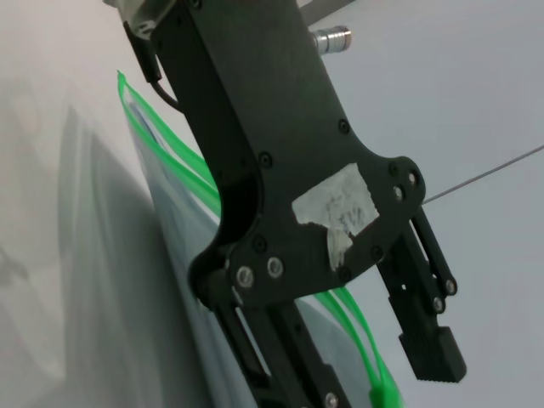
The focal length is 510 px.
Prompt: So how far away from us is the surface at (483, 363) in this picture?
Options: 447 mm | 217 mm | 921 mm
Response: 447 mm

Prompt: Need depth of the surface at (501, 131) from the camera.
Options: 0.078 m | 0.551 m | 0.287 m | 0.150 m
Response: 0.551 m

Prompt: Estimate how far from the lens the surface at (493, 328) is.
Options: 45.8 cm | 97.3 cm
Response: 45.8 cm

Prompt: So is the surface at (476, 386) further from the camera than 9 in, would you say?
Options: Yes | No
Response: Yes

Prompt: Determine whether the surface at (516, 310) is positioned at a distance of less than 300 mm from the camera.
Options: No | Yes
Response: No

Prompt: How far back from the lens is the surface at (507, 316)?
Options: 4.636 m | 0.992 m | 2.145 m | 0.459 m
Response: 0.459 m

